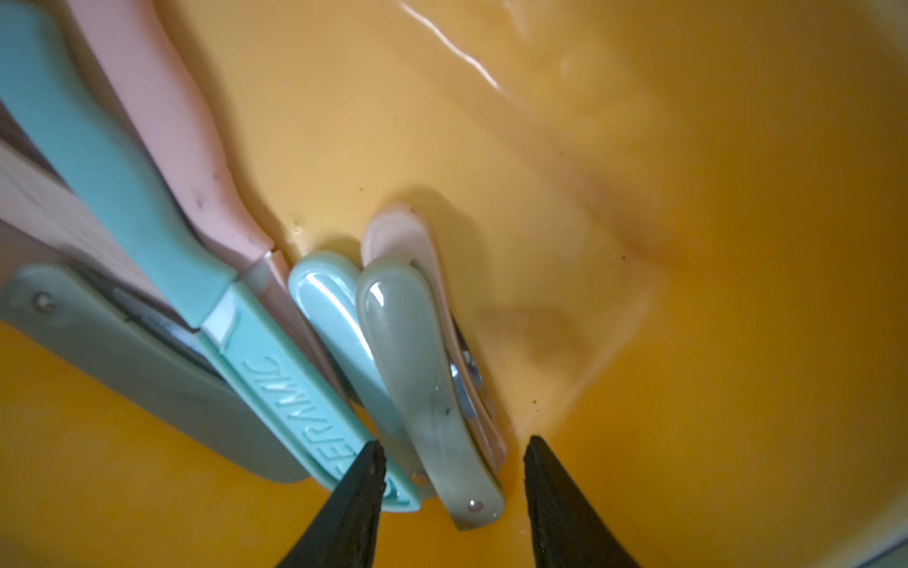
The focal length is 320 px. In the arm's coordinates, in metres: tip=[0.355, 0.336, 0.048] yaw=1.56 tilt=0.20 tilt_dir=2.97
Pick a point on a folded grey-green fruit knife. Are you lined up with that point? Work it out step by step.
Folded grey-green fruit knife: pixel (422, 375)
Going straight down, the gripper lands at: (450, 444)
Offset right in the picture ≈ -0.009 m
Offset up in the picture ≈ 0.025 m
Picture right, in the arm's axes = (cos(yaw), sin(yaw)) = (cos(1.56), sin(1.56)) = (0.011, 1.000)
Picture up, in the arm's axes = (-sin(yaw), cos(yaw)) = (-1.000, 0.011)
Move = offset right × picture right + offset up × picture up = -0.009 × (0.011, 1.000) + 0.025 × (-1.000, 0.011) = (-0.025, -0.009) m
New position = tip + move = (0.355, 0.336) + (-0.025, -0.009) = (0.330, 0.327) m
Length of the move = √((-0.025)² + (-0.009)²) = 0.027 m
Lined up (within 0.02 m)? 0.027 ≥ 0.02, so no
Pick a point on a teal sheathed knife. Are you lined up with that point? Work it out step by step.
Teal sheathed knife: pixel (124, 162)
Going straight down, the gripper lands at: (450, 444)
Offset right in the picture ≈ -0.086 m
Offset up in the picture ≈ 0.079 m
Picture right, in the arm's axes = (cos(yaw), sin(yaw)) = (cos(1.56), sin(1.56)) = (0.011, 1.000)
Picture up, in the arm's axes = (-sin(yaw), cos(yaw)) = (-1.000, 0.011)
Move = offset right × picture right + offset up × picture up = -0.086 × (0.011, 1.000) + 0.079 × (-1.000, 0.011) = (-0.080, -0.085) m
New position = tip + move = (0.355, 0.336) + (-0.080, -0.085) = (0.275, 0.251) m
Length of the move = √((-0.080)² + (-0.085)²) = 0.117 m
Lined up (within 0.02 m)? 0.117 ≥ 0.02, so no
